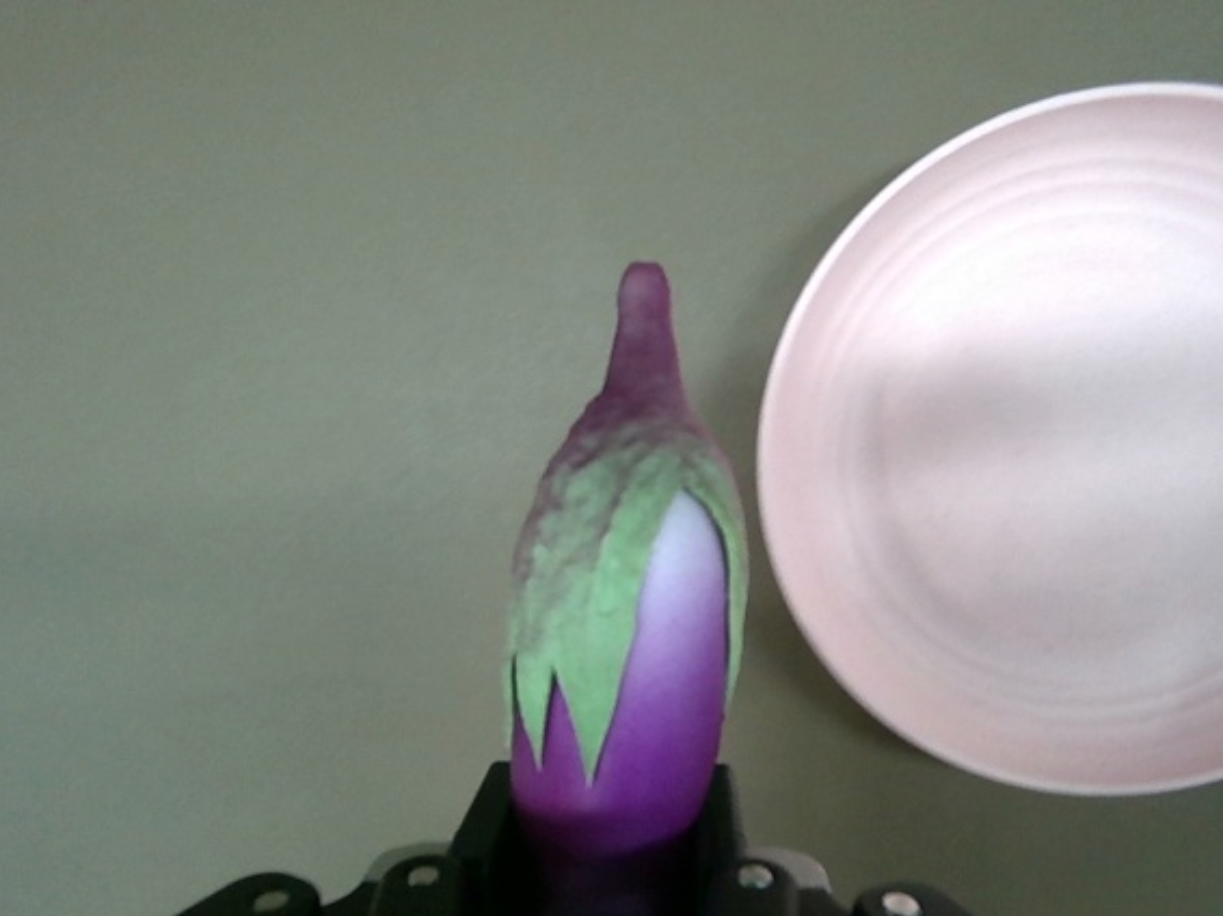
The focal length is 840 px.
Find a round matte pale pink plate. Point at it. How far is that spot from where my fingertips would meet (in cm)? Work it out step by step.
Where the fingertips would meet: pixel (609, 844), depth: about 16.4 cm
Round matte pale pink plate: pixel (1055, 411), depth: about 25.3 cm
Ahead = object depth - fingertip depth = 25.3 - 16.4 = 8.9 cm
Right of the fingertips: about 13.0 cm
Down from the fingertips: about -9.8 cm
Total distance = sqrt(ahead^2 + right^2 + down^2) = sqrt(8.9^2 + 13.0^2 + (-9.8)^2) = 18.6 cm
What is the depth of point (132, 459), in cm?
29.9
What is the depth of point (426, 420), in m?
0.284
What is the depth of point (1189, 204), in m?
0.237
